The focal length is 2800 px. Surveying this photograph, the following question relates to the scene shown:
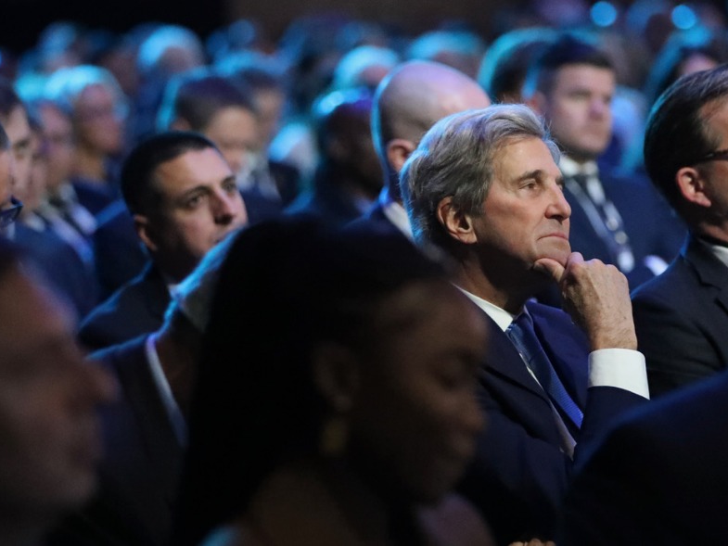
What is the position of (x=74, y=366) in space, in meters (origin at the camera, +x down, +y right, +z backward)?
(0.13, -0.39, -3.79)

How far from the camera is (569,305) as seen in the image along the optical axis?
7.02m

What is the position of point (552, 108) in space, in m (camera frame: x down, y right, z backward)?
(-0.69, 0.79, -11.74)

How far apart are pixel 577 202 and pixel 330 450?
6.59m

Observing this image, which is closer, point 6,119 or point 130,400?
point 130,400

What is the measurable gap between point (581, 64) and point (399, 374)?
8010 mm

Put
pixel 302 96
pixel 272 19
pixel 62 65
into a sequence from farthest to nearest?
pixel 272 19
pixel 62 65
pixel 302 96

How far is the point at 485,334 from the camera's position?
4.18 metres

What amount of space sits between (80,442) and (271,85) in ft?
43.4

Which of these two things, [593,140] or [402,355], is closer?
[402,355]

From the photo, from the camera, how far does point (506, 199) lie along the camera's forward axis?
23.8 ft

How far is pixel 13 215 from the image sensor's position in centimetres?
754

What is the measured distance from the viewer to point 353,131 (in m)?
11.3

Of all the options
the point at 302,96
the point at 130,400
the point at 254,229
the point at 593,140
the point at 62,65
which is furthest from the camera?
the point at 62,65

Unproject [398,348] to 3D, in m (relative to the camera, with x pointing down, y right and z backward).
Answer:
(0.11, 0.05, -4.01)

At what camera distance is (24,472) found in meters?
3.62

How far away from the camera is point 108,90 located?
1629cm

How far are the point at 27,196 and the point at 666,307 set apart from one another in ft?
14.7

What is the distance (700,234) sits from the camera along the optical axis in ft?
26.0

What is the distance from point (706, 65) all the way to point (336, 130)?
2.21m

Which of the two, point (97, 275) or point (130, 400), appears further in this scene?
point (97, 275)

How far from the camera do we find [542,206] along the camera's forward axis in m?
7.27

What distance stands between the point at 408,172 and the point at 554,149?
0.40 m
